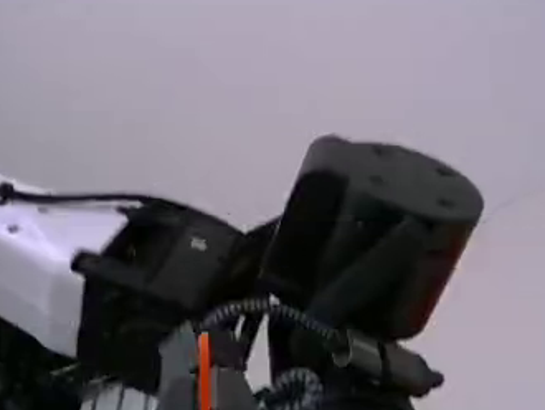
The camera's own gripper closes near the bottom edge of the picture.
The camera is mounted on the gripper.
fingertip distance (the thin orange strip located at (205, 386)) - 1 centimetre.
